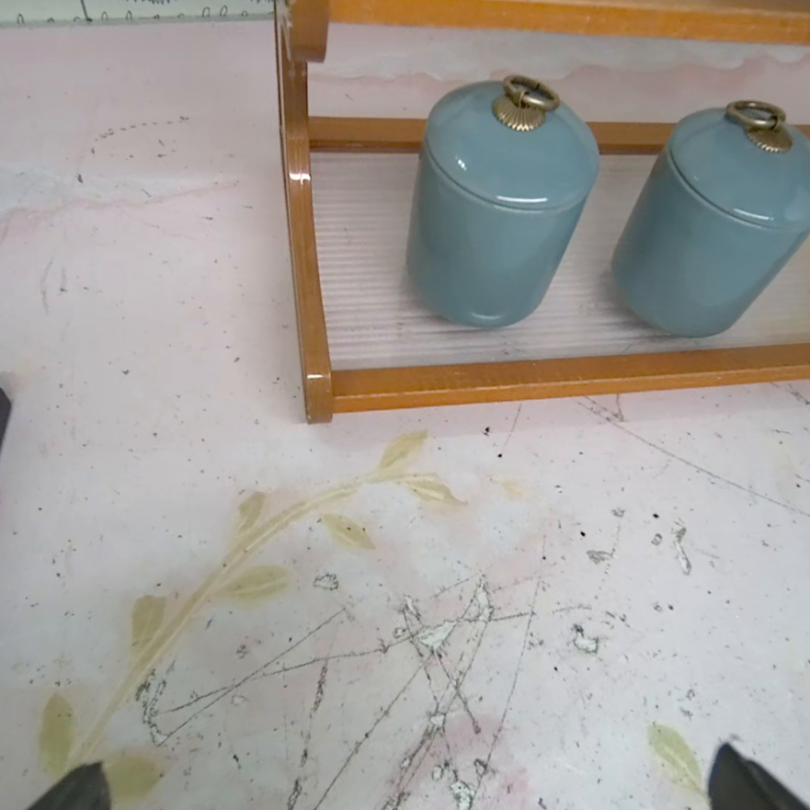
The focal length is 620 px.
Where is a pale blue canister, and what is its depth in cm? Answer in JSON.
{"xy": [509, 153], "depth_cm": 24.4}
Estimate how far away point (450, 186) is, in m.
0.247
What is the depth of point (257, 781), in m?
0.223
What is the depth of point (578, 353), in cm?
32.8
